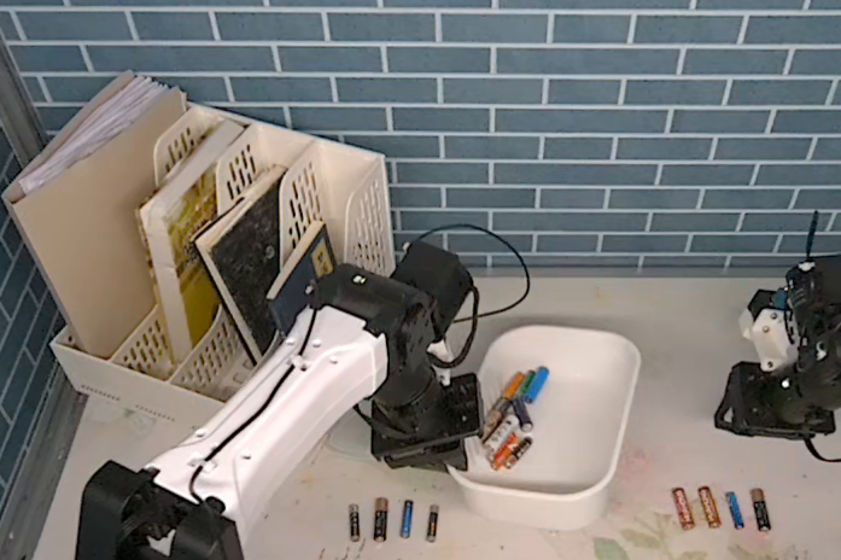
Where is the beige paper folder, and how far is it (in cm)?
(79, 203), 91.2 cm
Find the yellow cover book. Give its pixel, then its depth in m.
(169, 222), 0.916 m
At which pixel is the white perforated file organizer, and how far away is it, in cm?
(182, 343), 105.6 cm
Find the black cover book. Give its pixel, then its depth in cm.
(240, 251), 99.5 cm
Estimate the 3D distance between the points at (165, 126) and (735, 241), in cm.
75.2
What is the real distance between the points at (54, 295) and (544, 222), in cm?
62.6
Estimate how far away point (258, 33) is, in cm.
99.3
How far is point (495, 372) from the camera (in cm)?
97.2
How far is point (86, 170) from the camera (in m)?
0.905
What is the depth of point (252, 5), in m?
0.969
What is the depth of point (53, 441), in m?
1.105
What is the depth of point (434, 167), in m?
1.140
